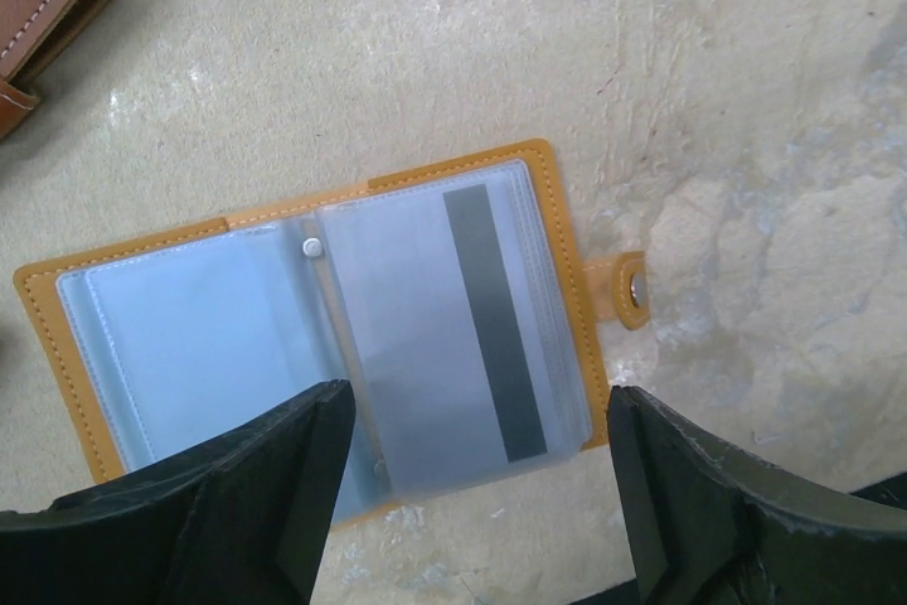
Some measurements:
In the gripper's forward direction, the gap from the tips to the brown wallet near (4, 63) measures 5.3 centimeters.
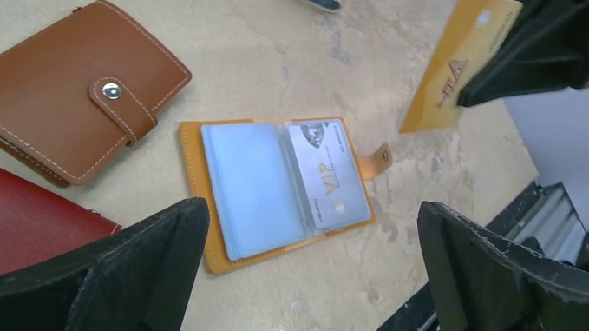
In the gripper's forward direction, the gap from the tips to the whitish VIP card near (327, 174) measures 11.1 centimeters.
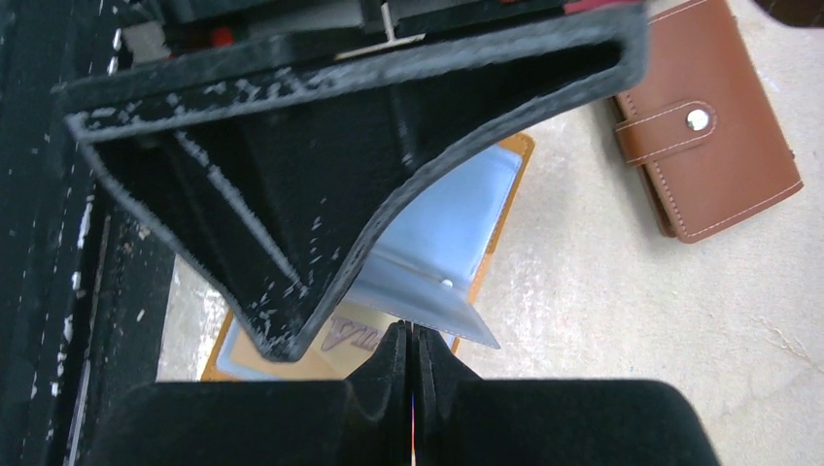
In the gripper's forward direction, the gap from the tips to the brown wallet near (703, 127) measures 8.9 centimeters.
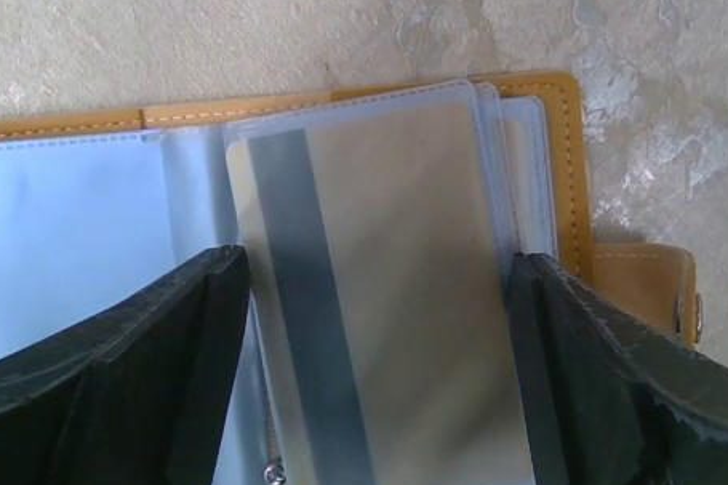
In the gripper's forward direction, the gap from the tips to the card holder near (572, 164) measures 2.7 centimeters.
